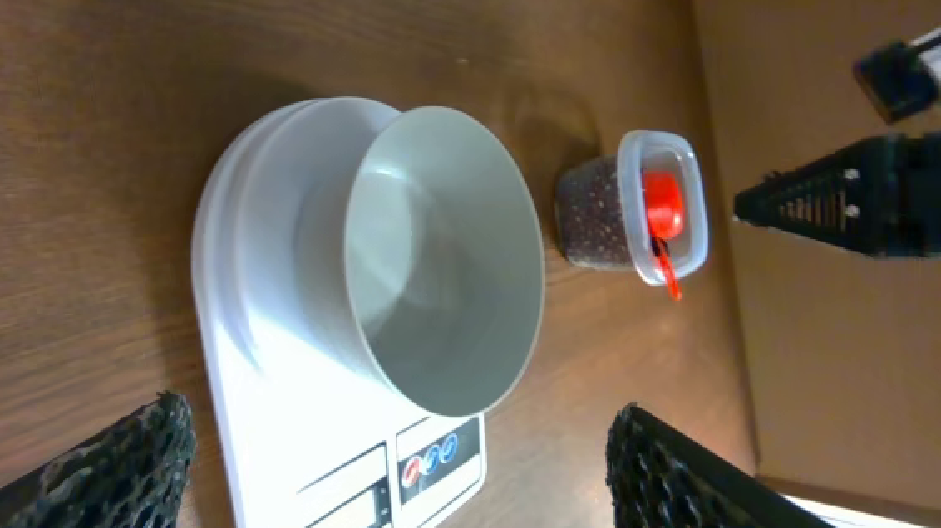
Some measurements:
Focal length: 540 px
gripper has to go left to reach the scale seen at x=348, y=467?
yes

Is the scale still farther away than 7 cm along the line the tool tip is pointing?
yes

